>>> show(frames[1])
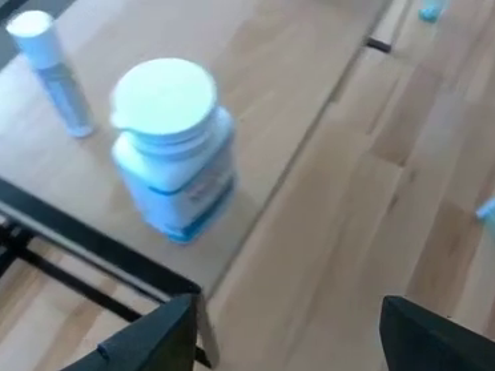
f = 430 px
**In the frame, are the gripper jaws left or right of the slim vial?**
right

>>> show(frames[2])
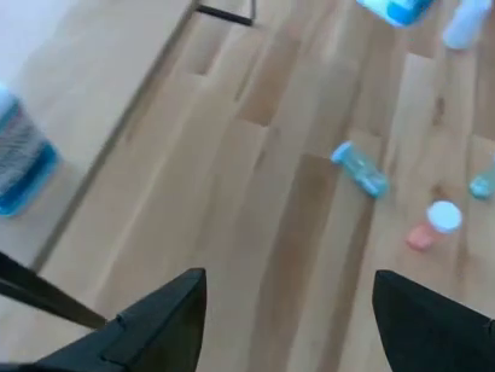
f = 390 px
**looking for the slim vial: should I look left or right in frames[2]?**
right

